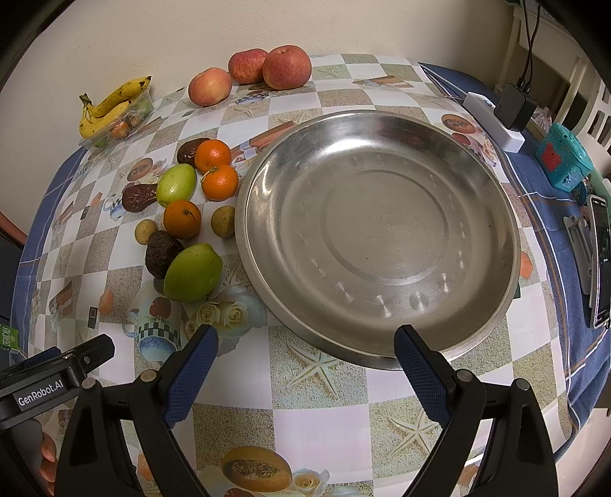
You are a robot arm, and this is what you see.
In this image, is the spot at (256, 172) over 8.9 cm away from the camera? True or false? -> true
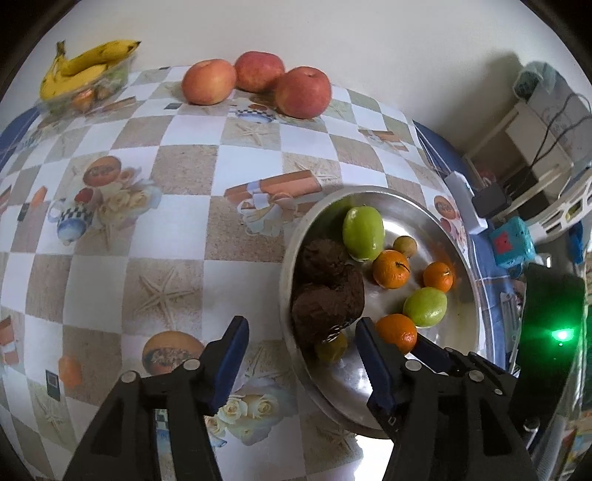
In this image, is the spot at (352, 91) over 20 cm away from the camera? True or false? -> true
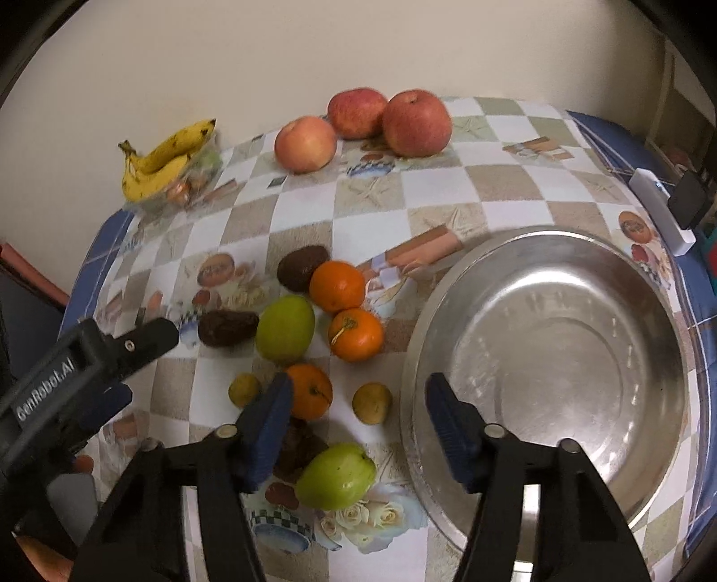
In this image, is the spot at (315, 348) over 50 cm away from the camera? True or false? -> false
